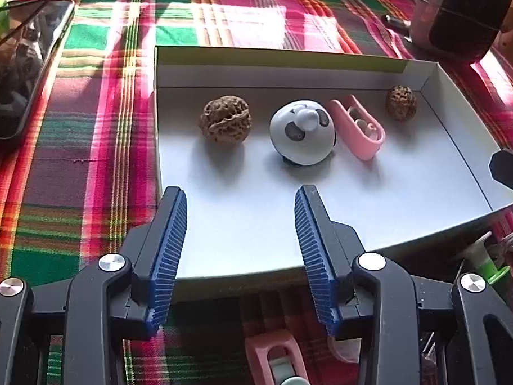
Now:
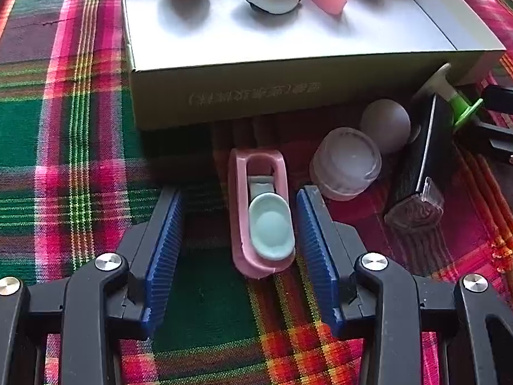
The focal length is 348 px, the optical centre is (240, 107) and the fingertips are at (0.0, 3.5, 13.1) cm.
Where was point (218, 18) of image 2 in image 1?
[252, 170]
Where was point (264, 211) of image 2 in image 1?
out of view
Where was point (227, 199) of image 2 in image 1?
[253, 376]
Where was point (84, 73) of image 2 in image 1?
[119, 232]
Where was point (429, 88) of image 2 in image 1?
[465, 255]
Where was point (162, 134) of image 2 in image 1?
[193, 304]
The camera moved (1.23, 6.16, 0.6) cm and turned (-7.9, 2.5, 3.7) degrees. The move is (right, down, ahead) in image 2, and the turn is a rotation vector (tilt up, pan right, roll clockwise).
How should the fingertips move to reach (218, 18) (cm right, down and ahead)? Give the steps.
In image 1: (252, 170)
Lens distortion: small
Corrected for the turn = (252, 170) rotated by (7.9, -2.5, -3.7) degrees = (239, 121)
Disparity in y = 121 − 18 = 103 px
Pixels from centre = 121 − 107 = 14 px
Depth = (focal length × move down − pixels from centre × move ahead) ÷ disparity = (348 × 6.16 − 14 × 0.6) ÷ 103 = (2143.68 − 8.4) ÷ 103 = 2135.28 ÷ 103 = 20.7 cm
Right of the camera = (x − centre x) × depth ÷ focal length = (218 − 240) × 20.7 ÷ 348 = -1.3 cm
Down from the camera = (y − centre y) × depth ÷ focal length = (18 − 107) × 20.7 ÷ 348 = -5.3 cm
Offset = (right, down, depth) − fingertips = (-1.3, -5.3, 20.7) − (0.0, 3.5, 13.1) = (-1.3, -8.8, 7.6) cm
Between the fingers? no
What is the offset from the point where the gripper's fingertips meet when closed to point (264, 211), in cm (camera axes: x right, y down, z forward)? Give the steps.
In image 1: out of view, so can't triangulate
Depth ≈ 11.1 cm
Right of the camera = (x − centre x) × depth ÷ focal length = (264 − 240) × 11.1 ÷ 348 = 0.8 cm
Down from the camera = (y − centre y) × depth ÷ focal length = (211 − 107) × 11.1 ÷ 348 = 3.3 cm
Offset = (right, down, depth) − fingertips = (0.8, 3.3, 11.1) − (0.0, 3.5, 13.1) = (0.8, -0.2, -2.0) cm
Between the fingers? yes
